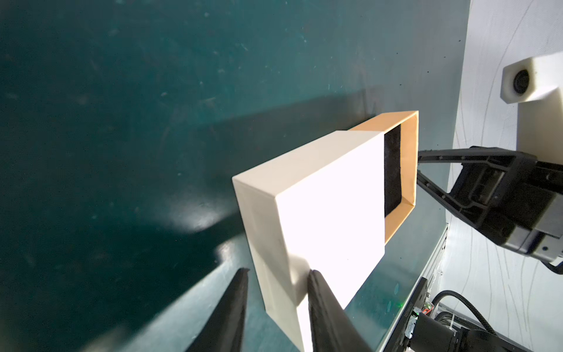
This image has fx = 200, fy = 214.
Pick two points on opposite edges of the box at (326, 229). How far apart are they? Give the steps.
True size ≈ 9.4 cm
Opposite edges: (305, 145), (346, 305)
Size in pixels = √((346 − 305)² + (305 − 145)²) = 165 px
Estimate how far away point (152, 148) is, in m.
0.075
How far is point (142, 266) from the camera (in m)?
0.079
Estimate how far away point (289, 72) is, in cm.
11.2
